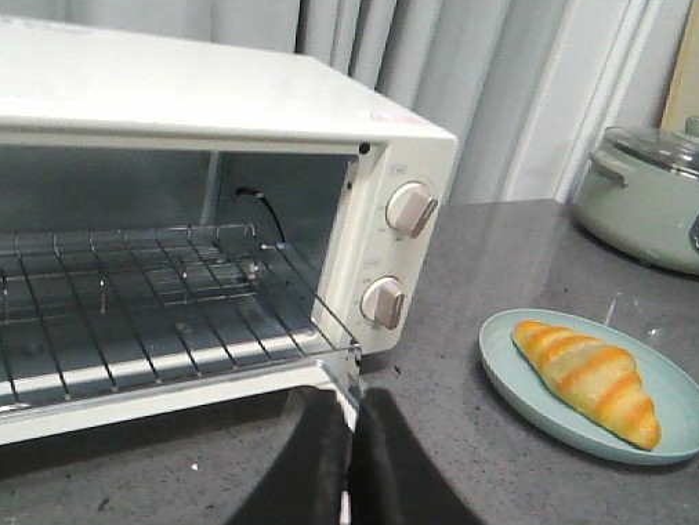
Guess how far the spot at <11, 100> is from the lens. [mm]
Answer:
320 mm or so.
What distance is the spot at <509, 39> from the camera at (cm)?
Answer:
I'd estimate 87.8 cm.
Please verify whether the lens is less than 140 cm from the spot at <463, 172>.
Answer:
Yep
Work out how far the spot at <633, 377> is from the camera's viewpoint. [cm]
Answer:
It's 55.5 cm away.
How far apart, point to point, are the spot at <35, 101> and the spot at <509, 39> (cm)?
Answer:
Just about 69.1 cm.
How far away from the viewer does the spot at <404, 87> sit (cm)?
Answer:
It's 78.2 cm away.
